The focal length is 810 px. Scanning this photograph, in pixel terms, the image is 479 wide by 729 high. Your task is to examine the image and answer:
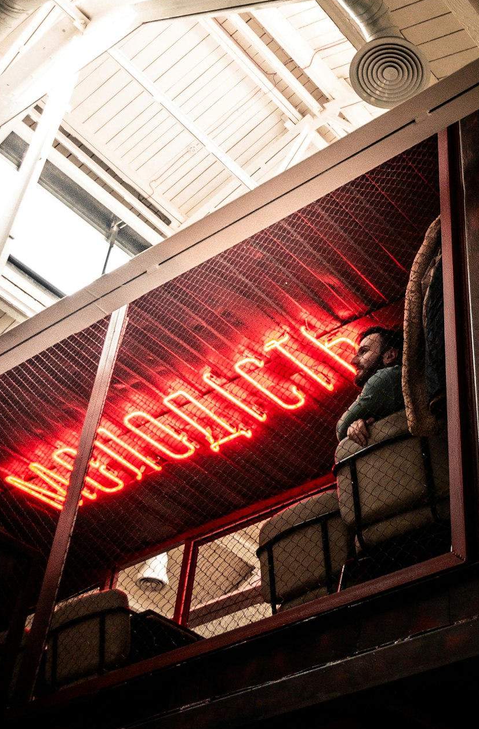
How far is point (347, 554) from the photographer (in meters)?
3.52

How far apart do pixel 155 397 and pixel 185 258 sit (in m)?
2.38

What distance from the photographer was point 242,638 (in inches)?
105

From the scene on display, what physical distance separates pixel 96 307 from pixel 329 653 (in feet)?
7.55

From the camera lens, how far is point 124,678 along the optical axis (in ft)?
9.72

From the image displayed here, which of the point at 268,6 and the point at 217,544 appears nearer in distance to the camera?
the point at 268,6

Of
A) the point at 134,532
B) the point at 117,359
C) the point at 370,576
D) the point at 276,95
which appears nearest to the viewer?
the point at 370,576

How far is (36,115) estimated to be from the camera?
951cm

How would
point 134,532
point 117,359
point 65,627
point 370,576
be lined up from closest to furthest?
point 370,576 < point 65,627 < point 117,359 < point 134,532

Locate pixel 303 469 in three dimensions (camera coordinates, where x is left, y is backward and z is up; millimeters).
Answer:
(-485, -6088, -794)

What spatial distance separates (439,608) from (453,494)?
1.09 feet

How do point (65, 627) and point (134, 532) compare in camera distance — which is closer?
point (65, 627)

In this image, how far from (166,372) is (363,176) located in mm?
2170

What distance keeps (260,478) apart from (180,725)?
371 cm

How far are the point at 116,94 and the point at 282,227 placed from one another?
19.2 ft

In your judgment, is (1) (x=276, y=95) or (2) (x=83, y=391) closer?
(2) (x=83, y=391)

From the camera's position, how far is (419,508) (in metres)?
2.95

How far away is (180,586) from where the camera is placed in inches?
246

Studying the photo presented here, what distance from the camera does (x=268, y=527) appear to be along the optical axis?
12.4 feet

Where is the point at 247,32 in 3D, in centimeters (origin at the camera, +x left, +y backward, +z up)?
(-10, -951, 392)

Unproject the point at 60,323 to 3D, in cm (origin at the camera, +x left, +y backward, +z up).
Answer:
(94, -424, 21)

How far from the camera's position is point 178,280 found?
16.8 ft

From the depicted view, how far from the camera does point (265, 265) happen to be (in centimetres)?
505
